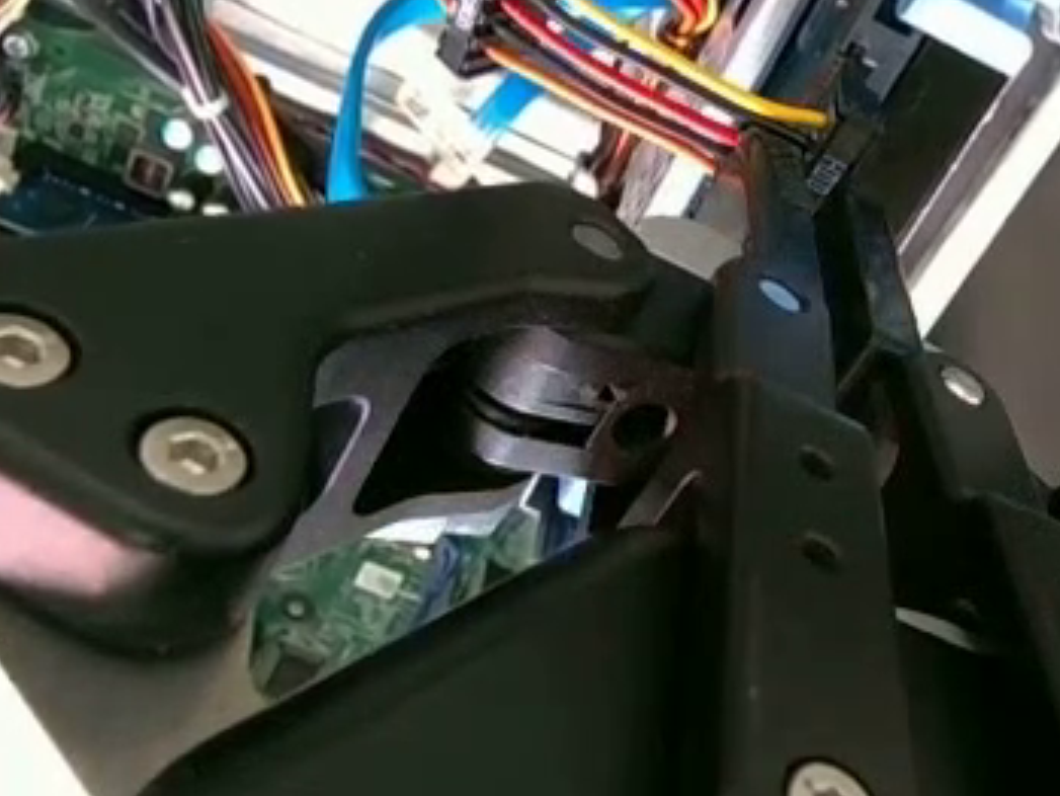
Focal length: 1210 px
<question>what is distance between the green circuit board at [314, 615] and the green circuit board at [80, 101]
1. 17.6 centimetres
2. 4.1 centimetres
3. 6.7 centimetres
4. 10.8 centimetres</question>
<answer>1.</answer>
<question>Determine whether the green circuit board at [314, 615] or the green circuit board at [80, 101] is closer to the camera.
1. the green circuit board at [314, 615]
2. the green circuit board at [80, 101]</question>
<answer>2.</answer>
